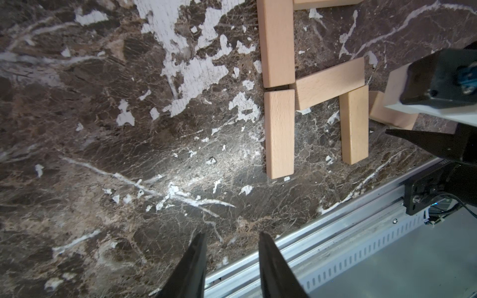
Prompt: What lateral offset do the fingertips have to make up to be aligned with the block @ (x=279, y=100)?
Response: That's 4.5 cm to the right.

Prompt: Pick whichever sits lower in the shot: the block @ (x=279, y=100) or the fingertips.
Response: In the shot, the fingertips appear lower than the block @ (x=279, y=100).

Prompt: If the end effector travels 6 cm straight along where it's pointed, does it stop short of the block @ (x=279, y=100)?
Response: Yes

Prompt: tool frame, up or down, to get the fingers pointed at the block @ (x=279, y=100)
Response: Move the gripper up.

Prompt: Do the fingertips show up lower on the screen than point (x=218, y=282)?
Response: No.

